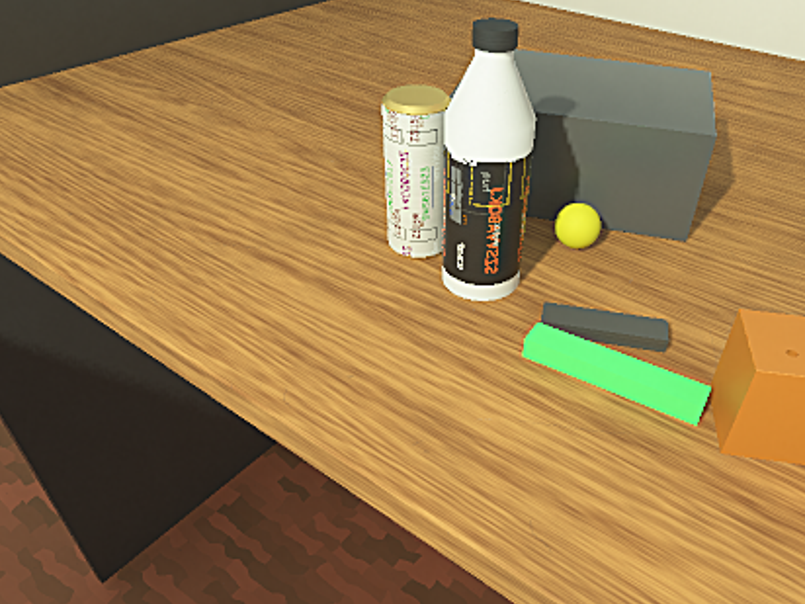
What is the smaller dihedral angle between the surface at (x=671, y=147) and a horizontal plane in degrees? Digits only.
90
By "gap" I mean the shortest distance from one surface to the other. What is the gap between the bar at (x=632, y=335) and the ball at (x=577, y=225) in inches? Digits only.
3.4
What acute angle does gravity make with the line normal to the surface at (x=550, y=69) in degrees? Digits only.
0
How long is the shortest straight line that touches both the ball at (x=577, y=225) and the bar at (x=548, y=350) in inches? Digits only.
4.7
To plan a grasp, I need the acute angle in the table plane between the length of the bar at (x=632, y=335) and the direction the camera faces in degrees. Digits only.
73
